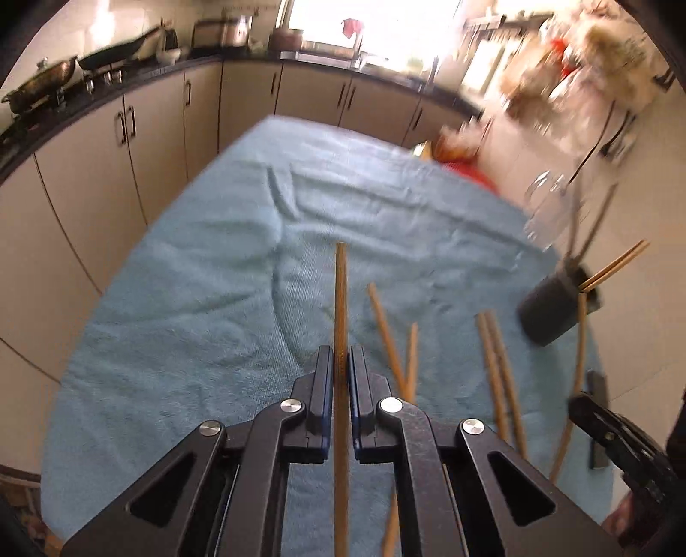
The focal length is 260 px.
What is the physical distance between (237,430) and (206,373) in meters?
0.107

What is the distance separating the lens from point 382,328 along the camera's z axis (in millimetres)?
221

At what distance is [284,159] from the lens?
1.149ft

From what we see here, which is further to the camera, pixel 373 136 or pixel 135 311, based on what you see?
pixel 373 136

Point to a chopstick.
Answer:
(340, 291)

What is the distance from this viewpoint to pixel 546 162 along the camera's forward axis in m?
0.609

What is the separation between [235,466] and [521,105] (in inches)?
48.84

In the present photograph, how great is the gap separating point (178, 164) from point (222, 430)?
1.386 m

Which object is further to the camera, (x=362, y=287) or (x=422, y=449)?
(x=362, y=287)

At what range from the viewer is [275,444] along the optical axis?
62 mm

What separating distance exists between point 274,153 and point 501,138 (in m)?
1.066

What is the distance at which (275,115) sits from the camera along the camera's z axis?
121.1cm

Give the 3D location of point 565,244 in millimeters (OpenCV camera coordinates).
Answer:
(630, -117, 534)

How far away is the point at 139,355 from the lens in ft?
0.480

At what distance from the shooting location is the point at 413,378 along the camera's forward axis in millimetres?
197

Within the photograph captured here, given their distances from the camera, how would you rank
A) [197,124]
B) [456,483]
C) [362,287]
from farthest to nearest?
1. [197,124]
2. [362,287]
3. [456,483]

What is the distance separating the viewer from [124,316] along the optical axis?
0.515 feet

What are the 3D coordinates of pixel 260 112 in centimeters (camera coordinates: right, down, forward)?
(-44.8, -96.7, 119.3)
